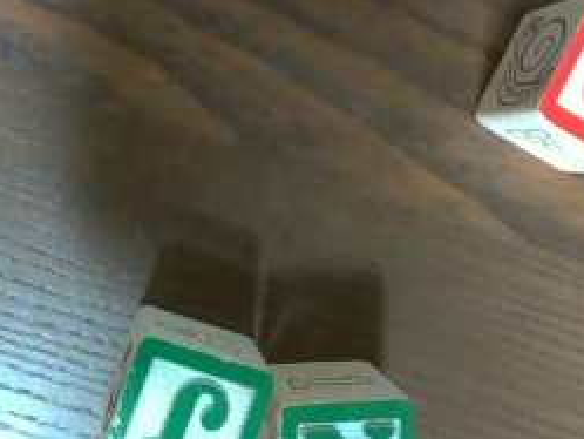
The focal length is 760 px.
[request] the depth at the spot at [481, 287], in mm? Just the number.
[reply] 200
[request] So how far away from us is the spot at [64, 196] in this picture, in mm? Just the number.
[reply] 176
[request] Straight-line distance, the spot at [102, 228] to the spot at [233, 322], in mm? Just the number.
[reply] 39
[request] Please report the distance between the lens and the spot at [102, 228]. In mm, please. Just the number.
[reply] 178
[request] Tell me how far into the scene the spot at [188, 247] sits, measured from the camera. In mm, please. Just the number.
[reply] 183
